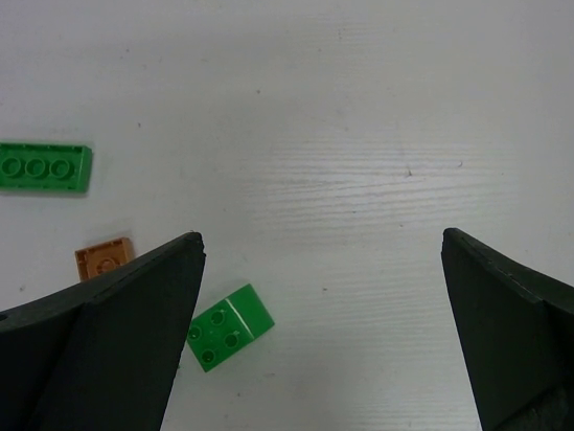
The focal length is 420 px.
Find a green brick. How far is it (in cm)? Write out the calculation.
Position in the image: (230, 324)
Opposite edges: (191, 351), (263, 304)
Span in the image = sqrt((263 - 191)**2 + (351 - 304)**2) = 86 px
Actual span ~ 5.0 cm
Depth = focal length * actual span / span in the image = 420 * 5.0 / 86 = 24.4 cm
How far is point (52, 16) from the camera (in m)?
0.30
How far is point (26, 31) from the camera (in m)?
0.30
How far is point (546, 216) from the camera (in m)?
0.29
